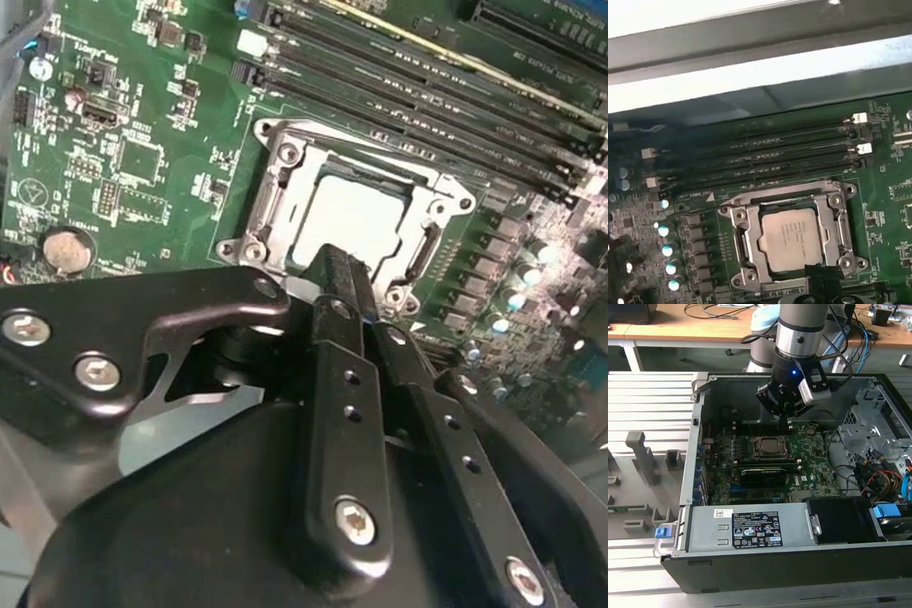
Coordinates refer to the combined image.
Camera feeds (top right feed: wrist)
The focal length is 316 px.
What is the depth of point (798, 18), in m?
0.079
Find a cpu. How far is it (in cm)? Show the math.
Location: (790, 241)
Endpoints: (758, 245), (819, 236)
Size in pixels = sqrt((819 - 758)^2 + (245 - 236)^2) = 62 px
True size ≈ 4.5 cm
Distance = focal length * true size / size in pixels = 316 * 4.5 / 62 = 22.9 cm
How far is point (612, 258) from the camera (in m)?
0.237
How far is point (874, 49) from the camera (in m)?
0.081
